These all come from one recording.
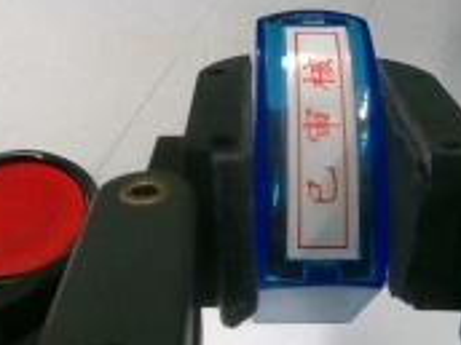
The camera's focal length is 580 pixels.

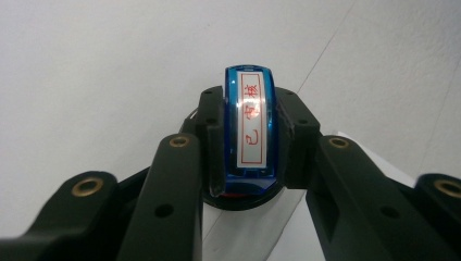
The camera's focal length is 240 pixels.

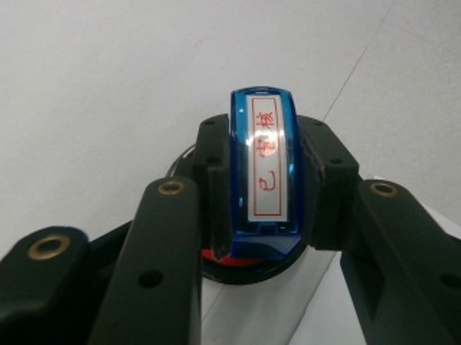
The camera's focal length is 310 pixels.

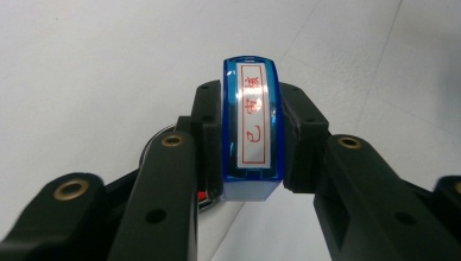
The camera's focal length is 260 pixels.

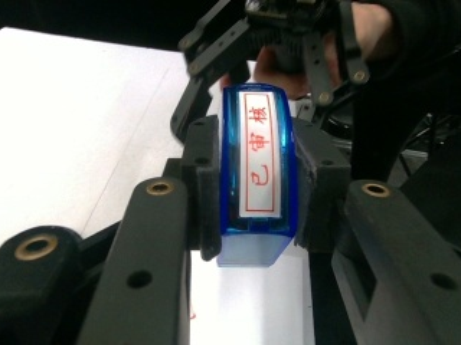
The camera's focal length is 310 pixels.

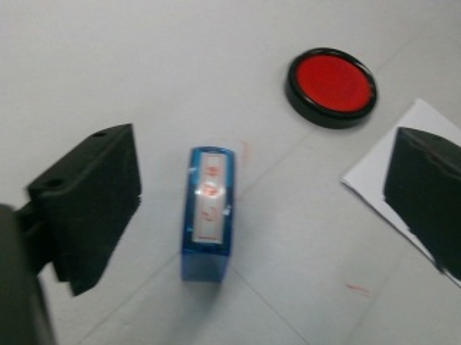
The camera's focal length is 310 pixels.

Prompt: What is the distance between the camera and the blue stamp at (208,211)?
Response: ~12.4 cm

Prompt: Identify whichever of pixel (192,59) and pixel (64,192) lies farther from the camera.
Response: pixel (192,59)

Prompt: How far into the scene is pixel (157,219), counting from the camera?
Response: ~17.3 cm

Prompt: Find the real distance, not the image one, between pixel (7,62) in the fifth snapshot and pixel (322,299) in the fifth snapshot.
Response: ~52.1 cm

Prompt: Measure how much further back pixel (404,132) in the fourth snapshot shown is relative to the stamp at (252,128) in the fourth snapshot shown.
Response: ~13.7 cm

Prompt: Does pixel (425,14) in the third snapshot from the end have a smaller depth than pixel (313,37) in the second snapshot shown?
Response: no

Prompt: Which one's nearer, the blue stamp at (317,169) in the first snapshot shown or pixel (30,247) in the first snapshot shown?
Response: the blue stamp at (317,169) in the first snapshot shown

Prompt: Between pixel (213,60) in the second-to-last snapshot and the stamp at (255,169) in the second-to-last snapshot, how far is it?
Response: ~12.0 cm

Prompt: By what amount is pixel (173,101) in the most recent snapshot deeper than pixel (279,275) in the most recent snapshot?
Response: ~4.9 cm

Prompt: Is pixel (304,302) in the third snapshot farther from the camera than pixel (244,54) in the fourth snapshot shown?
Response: no

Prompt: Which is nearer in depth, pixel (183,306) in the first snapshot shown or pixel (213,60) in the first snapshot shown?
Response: pixel (183,306) in the first snapshot shown

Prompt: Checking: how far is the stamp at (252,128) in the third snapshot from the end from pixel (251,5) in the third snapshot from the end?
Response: ~25.5 cm

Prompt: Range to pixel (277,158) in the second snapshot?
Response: ~10.0 cm

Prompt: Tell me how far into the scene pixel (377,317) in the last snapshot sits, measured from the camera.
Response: ~16.0 cm

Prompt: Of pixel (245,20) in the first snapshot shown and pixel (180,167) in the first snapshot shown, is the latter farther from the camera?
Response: no

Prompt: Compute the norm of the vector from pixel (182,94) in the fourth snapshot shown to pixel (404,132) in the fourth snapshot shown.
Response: ~20.4 cm

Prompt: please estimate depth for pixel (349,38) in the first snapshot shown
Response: ~10.6 cm

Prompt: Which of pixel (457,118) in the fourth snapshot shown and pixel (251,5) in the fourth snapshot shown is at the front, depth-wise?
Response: pixel (457,118) in the fourth snapshot shown

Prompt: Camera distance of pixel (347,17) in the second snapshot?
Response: ~19.3 cm

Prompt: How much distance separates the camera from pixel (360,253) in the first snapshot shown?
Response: ~9.9 cm

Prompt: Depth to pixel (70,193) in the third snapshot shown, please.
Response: ~14.9 cm

